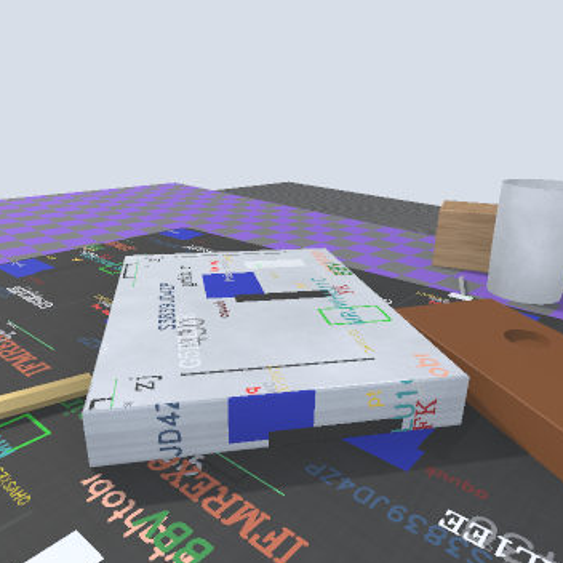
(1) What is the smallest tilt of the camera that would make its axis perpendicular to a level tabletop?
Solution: 71°
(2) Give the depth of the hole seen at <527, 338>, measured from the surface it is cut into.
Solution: 4 millimeters
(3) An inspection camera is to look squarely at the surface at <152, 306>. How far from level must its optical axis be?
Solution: 90°
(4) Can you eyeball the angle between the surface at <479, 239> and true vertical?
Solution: 0°
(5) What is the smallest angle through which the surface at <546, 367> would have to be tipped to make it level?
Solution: 0°
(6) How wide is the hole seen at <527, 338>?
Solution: 22 millimeters
